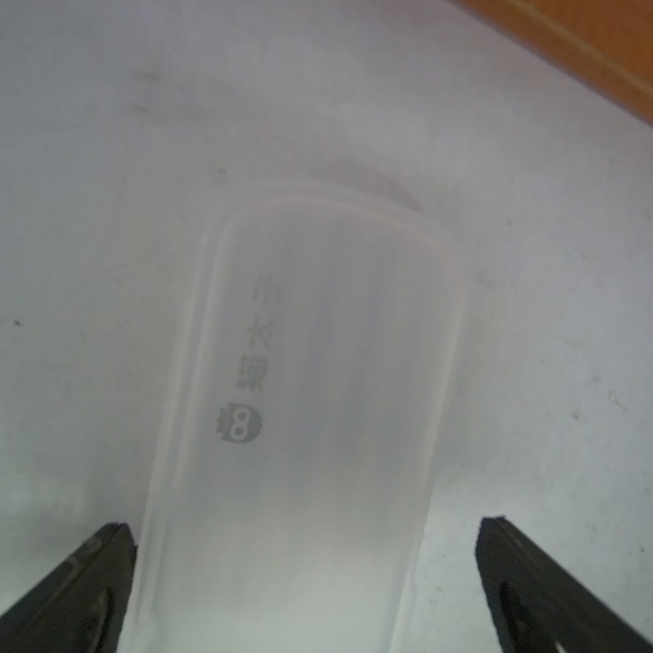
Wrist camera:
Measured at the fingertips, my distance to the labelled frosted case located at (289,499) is 11 millimetres.
